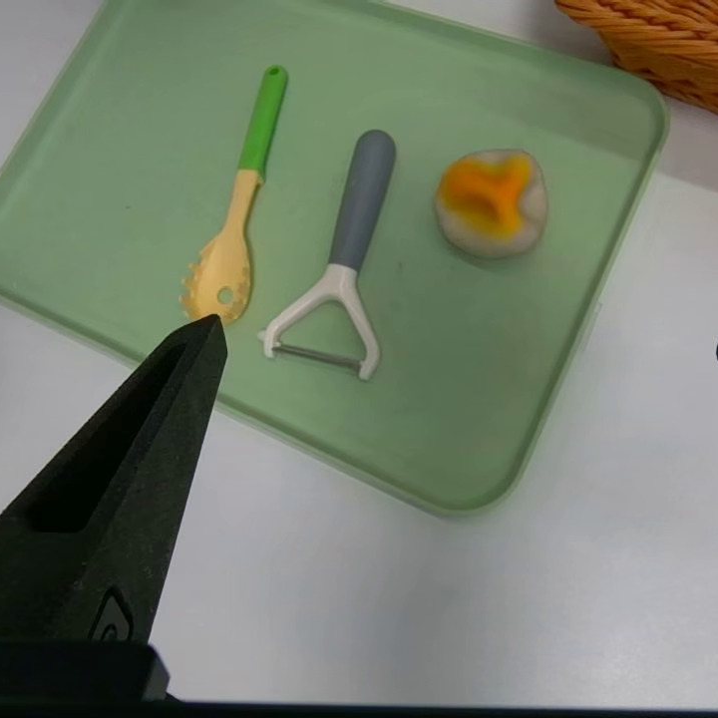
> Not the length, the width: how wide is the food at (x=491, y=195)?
Maybe 2.3 in.
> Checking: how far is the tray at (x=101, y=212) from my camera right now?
Around 16.2 in.
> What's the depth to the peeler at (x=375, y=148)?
About 14.5 in.
